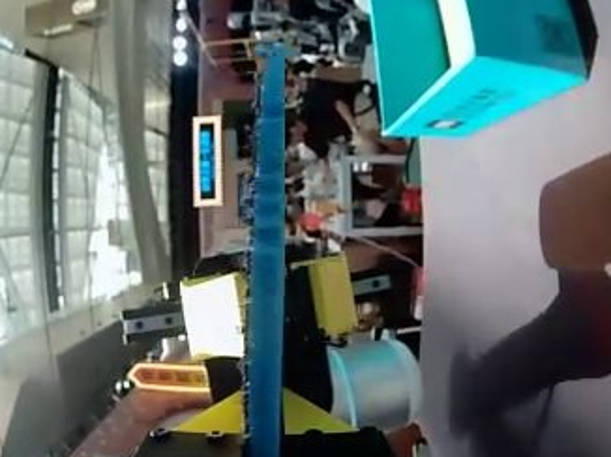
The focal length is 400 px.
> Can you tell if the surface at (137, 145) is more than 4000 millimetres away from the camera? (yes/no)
Yes
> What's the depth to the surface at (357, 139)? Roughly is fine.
About 289 centimetres from the camera.
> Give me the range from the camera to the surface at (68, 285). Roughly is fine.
536 centimetres.
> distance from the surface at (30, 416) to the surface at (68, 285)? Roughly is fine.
223 centimetres
